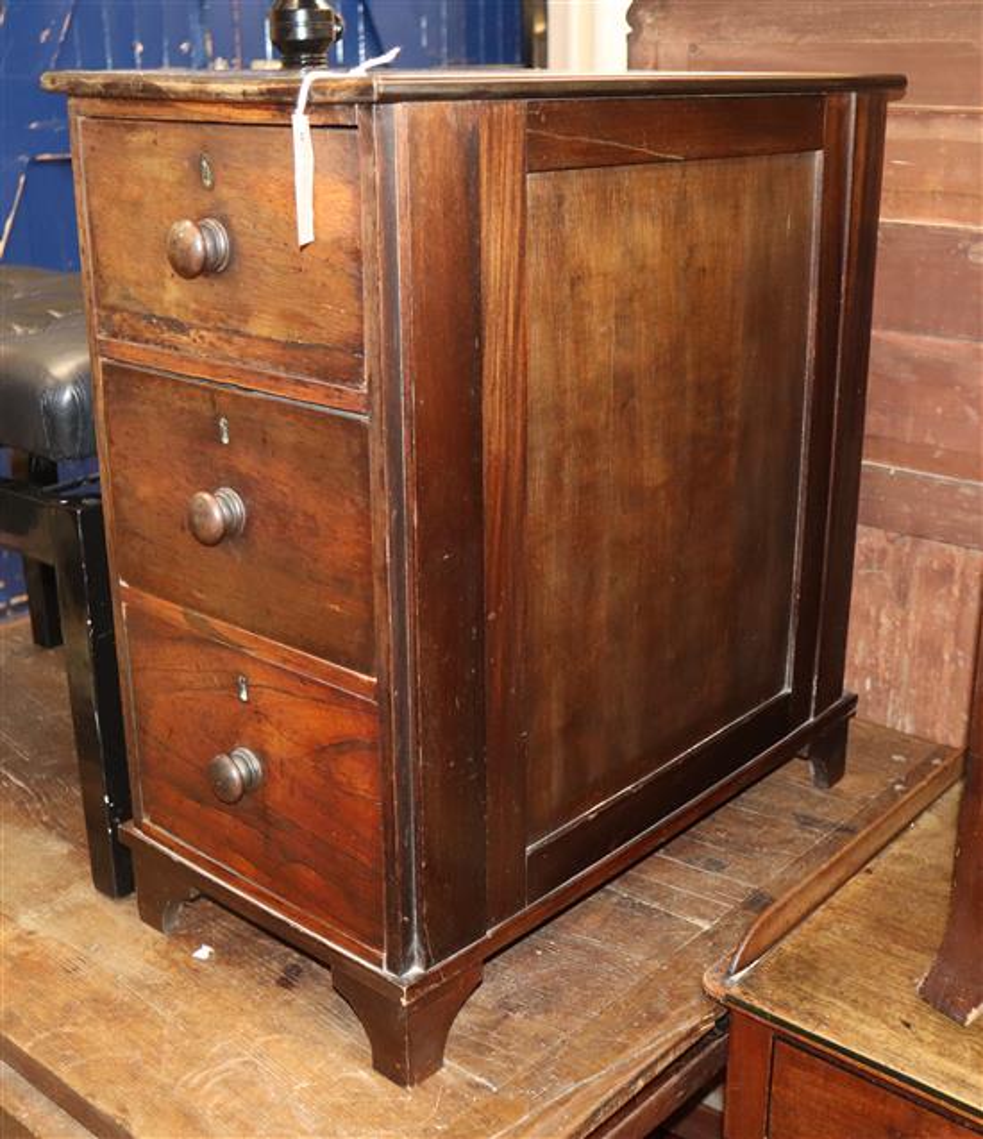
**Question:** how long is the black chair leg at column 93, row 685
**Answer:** 1.1 feet.

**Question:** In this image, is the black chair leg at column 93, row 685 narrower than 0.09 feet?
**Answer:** Nope.

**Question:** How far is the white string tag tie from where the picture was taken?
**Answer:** 5.0 feet.

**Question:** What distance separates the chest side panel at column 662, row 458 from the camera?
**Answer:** 5.8 feet.

